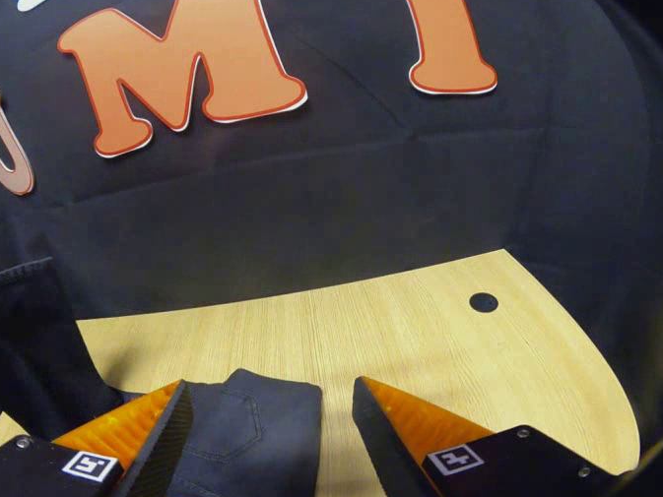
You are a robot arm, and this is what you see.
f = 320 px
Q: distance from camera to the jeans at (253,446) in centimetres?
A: roughly 29 centimetres
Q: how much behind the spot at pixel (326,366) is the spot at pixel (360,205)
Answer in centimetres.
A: roughly 7 centimetres
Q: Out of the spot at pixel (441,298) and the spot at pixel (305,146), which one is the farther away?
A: the spot at pixel (441,298)
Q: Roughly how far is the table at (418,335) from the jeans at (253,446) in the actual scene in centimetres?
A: roughly 31 centimetres
